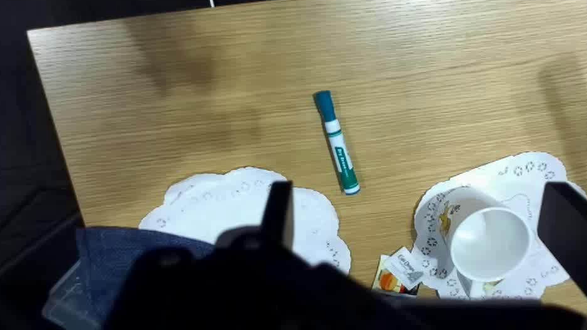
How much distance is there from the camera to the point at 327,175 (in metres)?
0.57

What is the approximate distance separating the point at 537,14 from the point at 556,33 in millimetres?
34

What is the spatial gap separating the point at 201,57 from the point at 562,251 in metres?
0.45

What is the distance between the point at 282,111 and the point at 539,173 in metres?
0.34

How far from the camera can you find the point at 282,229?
12.8 cm

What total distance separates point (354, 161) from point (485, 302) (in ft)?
1.54

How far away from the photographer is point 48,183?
54.51 inches

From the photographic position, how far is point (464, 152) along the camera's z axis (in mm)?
562

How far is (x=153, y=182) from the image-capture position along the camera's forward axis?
56.9cm

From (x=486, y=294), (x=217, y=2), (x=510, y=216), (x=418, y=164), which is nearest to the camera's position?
(x=510, y=216)

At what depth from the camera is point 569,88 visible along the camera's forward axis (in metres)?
0.54

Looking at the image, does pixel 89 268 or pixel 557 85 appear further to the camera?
pixel 89 268

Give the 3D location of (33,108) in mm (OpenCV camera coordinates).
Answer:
(-706, -155, 1307)

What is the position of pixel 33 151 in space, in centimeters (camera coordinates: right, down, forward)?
(-72.9, -4.0, 135.3)

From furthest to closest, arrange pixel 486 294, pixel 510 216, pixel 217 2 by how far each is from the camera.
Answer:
pixel 217 2, pixel 486 294, pixel 510 216

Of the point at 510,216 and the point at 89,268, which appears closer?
the point at 510,216

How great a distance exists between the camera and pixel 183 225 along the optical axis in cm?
58.4

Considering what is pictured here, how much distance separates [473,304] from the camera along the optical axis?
0.310 ft

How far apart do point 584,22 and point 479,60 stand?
13.1 centimetres

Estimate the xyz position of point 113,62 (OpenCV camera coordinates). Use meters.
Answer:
(-0.198, -0.114, 0.520)

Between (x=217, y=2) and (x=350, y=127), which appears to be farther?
(x=217, y=2)

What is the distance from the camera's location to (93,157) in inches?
21.93

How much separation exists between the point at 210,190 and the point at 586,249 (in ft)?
1.58
